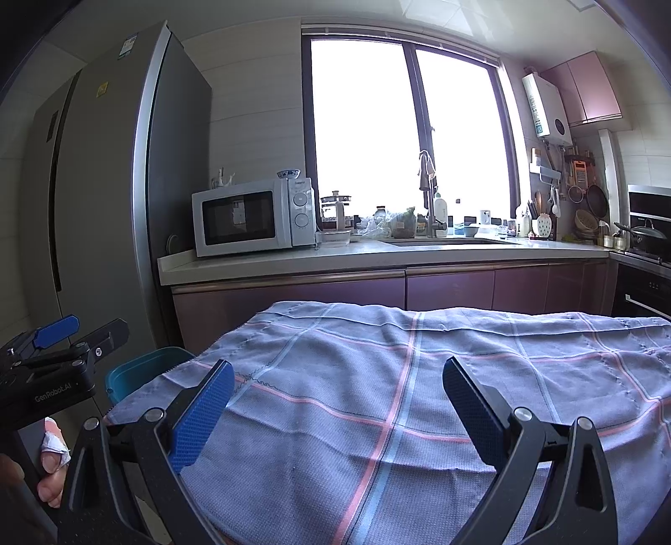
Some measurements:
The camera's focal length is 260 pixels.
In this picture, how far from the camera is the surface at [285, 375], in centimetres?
The surface at [285, 375] sits about 29.4 cm away.
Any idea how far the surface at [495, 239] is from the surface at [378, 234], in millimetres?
Roughly 635 mm.
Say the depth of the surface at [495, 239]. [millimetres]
I'd say 1156 mm.
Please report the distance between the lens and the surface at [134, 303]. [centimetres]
The camera is 58.9 cm from the surface at [134, 303].
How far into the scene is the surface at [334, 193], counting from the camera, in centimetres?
Depth: 114.7 cm.
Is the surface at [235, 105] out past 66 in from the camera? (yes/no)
no
